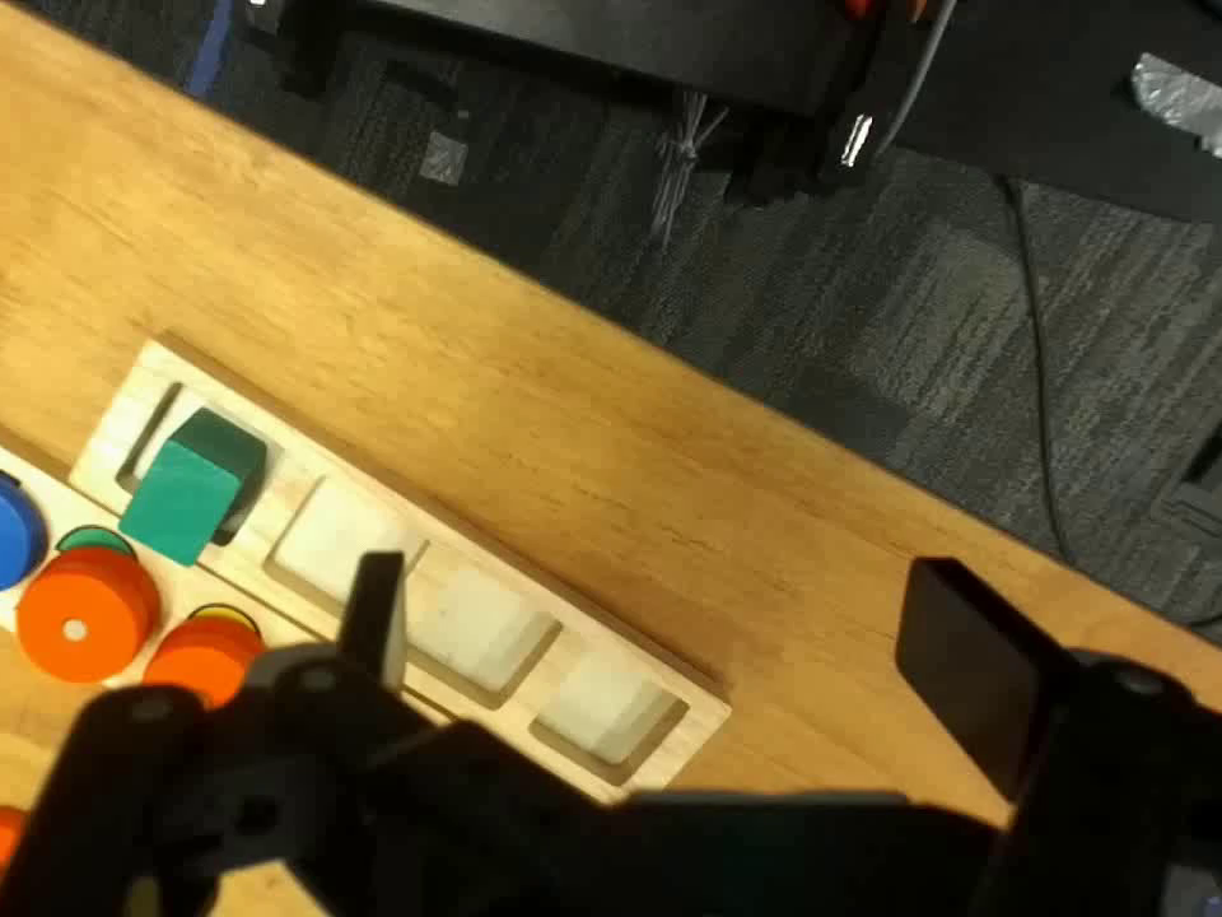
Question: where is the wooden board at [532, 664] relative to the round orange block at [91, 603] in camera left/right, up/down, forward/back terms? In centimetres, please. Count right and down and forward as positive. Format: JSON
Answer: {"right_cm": 13.0, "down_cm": 2.4, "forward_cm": 3.1}

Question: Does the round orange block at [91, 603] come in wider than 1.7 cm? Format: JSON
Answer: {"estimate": true}

